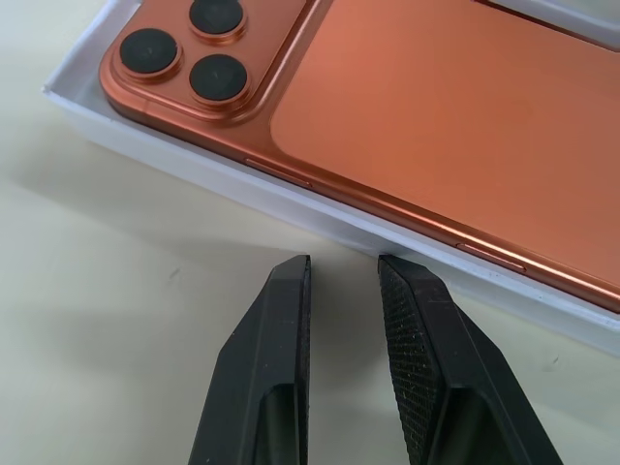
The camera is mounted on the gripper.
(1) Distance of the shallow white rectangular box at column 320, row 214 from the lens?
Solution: 9.1 cm
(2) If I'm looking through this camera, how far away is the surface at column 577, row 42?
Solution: 10.4 cm
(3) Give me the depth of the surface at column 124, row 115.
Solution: 9.3 cm
